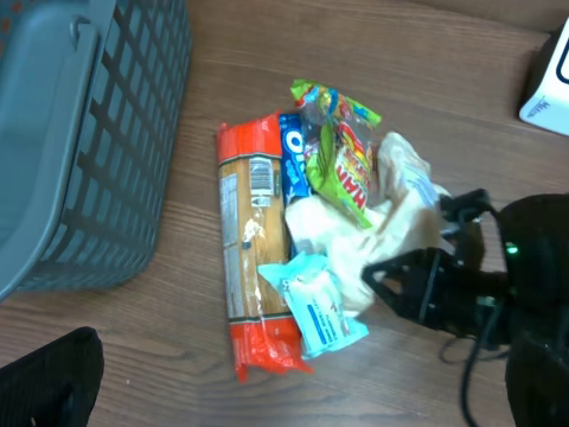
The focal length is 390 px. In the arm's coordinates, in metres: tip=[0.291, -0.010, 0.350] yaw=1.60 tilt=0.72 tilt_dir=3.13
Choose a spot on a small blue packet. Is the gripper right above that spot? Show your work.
Small blue packet: at (302, 279)
Spot straight below the gripper: (285, 327)
Error right in the image ≈ 0.017 m
Error up in the image ≈ 0.049 m
Image right, in the arm's axes = (cos(yaw), sin(yaw)) = (cos(1.60), sin(1.60)) = (-0.029, 1.000)
Image up, in the arm's axes = (-sin(yaw), cos(yaw)) = (-1.000, -0.029)
Move = error right × image right + error up × image up = 0.017 × (-0.029, 1.000) + 0.049 × (-1.000, -0.029) = (-0.049, 0.016) m
Target = tip + move = (0.291, -0.010) + (-0.049, 0.016) = (0.242, 0.006) m
Distance to move = √((-0.049)² + 0.016²) = 0.052 m
Lined up (within 0.02 m)? 0.052 ≥ 0.02, so no
